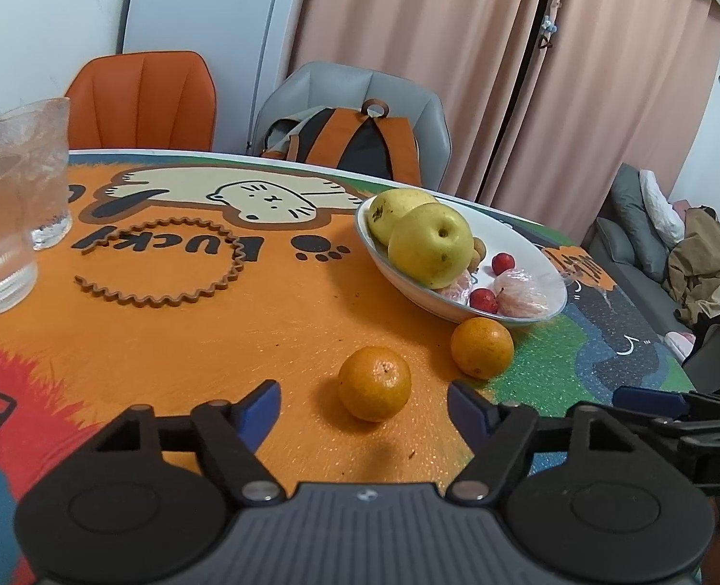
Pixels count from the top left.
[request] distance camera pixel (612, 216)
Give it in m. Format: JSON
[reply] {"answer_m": 1.785}
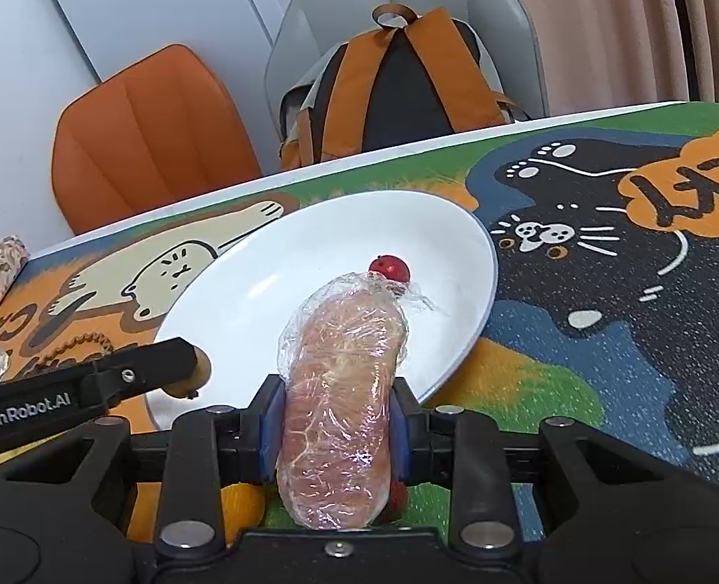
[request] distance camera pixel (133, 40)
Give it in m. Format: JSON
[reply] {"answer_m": 1.037}
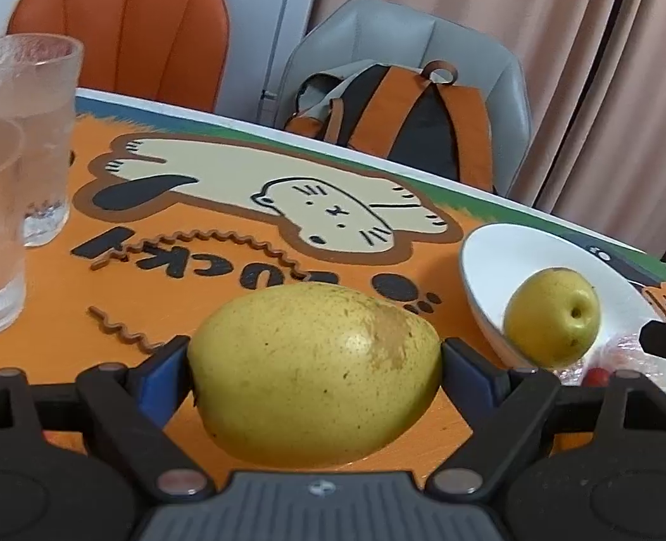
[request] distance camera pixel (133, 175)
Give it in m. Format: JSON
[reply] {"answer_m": 0.368}
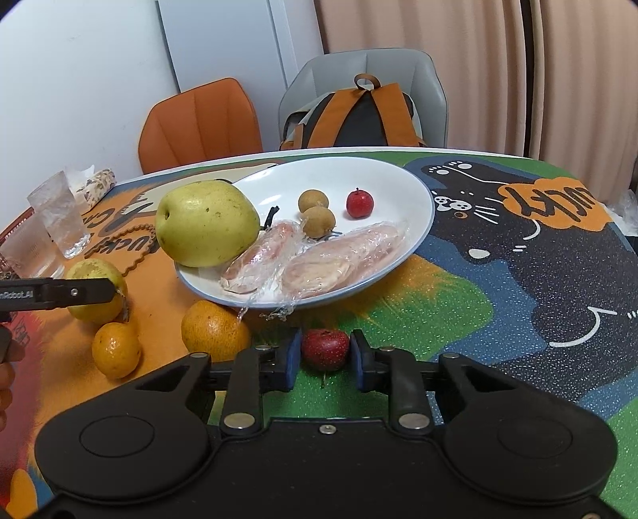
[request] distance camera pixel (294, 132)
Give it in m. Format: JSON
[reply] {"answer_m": 0.708}
